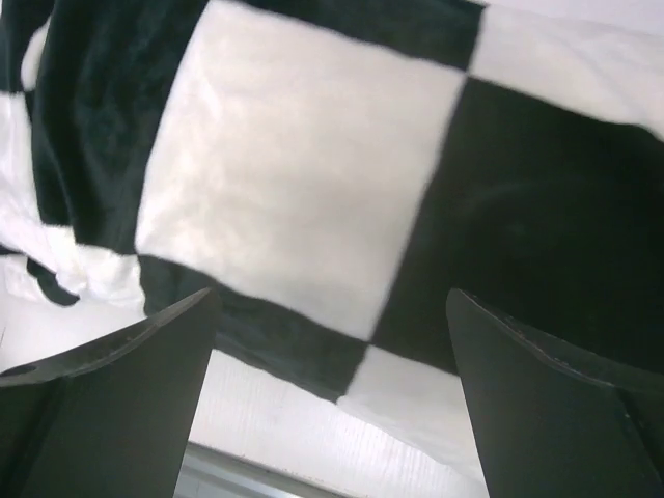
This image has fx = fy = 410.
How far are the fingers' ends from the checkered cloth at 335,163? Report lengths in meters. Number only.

0.091

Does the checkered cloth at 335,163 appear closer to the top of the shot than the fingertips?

yes

